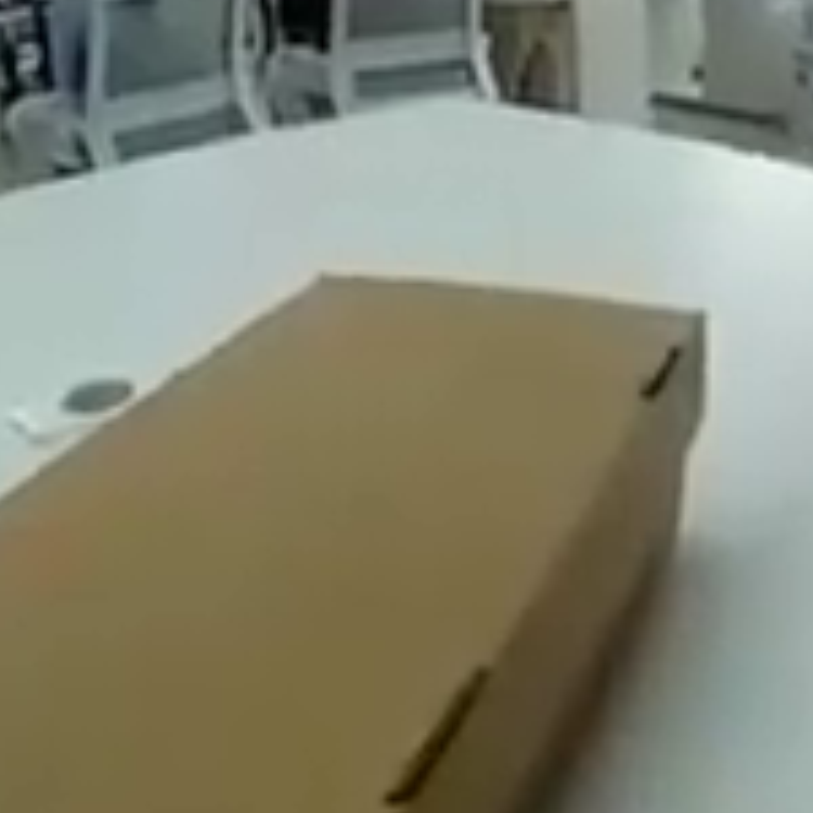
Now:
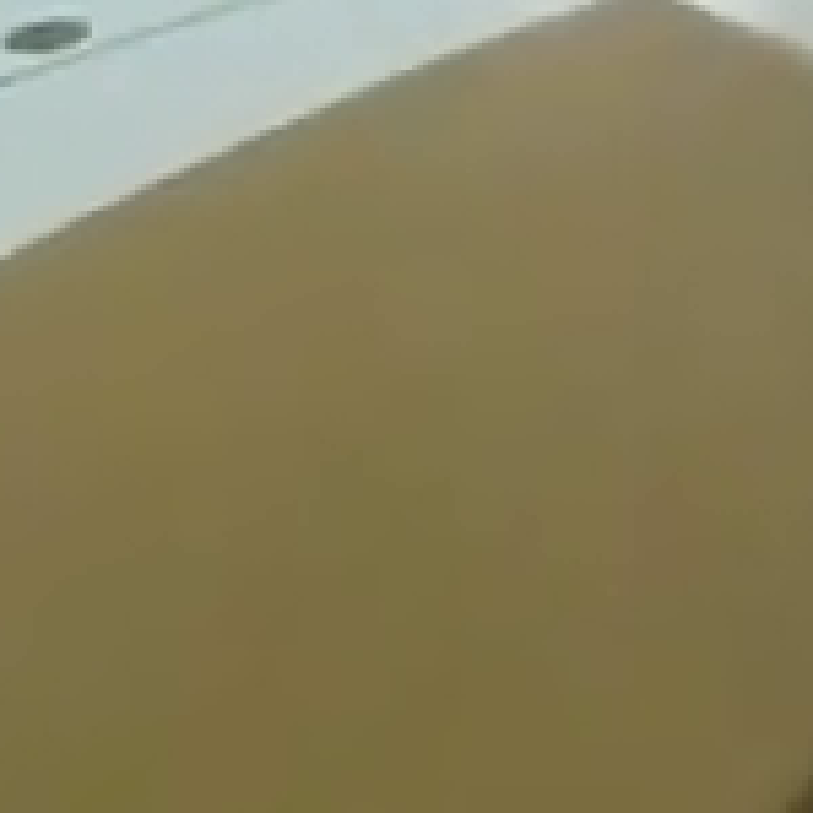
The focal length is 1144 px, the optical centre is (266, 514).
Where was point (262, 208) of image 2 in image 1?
[63, 584]
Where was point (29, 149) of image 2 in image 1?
hidden
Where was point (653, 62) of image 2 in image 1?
[459, 438]
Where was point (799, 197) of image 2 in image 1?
[524, 560]
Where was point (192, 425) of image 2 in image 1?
out of view
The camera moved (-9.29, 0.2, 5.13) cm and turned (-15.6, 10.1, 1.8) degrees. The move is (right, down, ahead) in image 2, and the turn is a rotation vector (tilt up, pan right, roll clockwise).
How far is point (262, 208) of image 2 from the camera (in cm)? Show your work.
Match in image 1: (63, 584)
Lens distortion: small
Without the rotation = (63, 584) rotated by (15.6, -10.1, -1.8) degrees = (-164, 274)
Shift in x = -164 - 262 = -426 px
Pixels from centre = -164 - 266 = -430 px
Depth = (focal length * move right - pixels from centre * move ahead) / shift = (1144 * (-9.29) - (-430) * 5.13) / (-426) = (-10627.76 - (-2205.9)) / (-426) = -8421.86 / (-426) = 19.8 cm
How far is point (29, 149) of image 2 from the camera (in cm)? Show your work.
Match in image 1: hidden, so can't triangulate
Depth ≈ 41.7 cm
